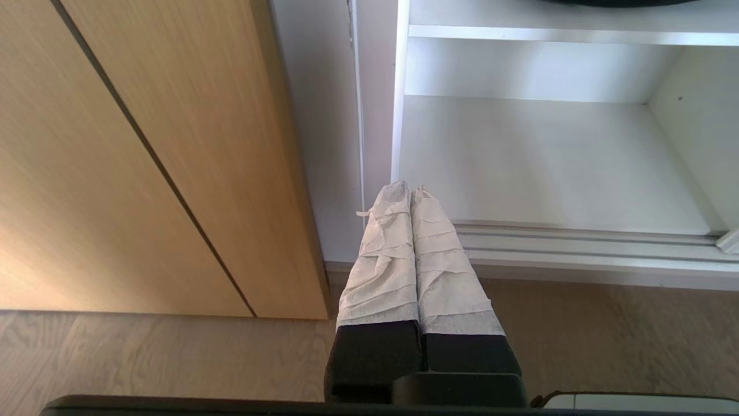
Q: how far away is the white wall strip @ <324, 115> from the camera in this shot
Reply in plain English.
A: About 50cm.
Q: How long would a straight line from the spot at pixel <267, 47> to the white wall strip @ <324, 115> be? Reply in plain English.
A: Just about 18cm.
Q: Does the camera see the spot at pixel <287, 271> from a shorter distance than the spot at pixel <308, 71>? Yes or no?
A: No.
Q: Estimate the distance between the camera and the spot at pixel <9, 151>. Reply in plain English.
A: Roughly 40cm from the viewpoint.
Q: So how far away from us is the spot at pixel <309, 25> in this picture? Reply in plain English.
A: 40cm, roughly.
